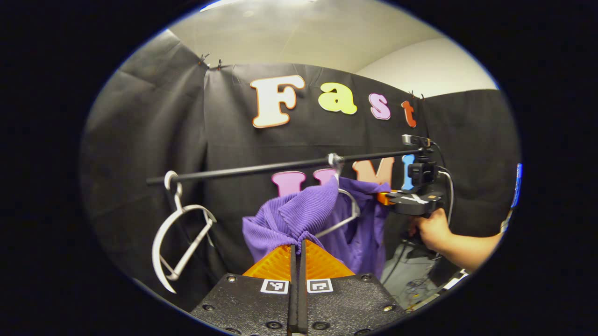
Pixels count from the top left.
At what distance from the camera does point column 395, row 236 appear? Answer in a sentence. From where the picture was taken, point column 395, row 236 is about 0.835 m away.
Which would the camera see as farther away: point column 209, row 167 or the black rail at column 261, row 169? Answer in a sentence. Between point column 209, row 167 and the black rail at column 261, row 169, the object deeper in the scene is point column 209, row 167.
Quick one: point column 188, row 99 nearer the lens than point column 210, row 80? Yes.
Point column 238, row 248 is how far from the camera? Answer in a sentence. From the lens, point column 238, row 248 is about 0.554 m away.
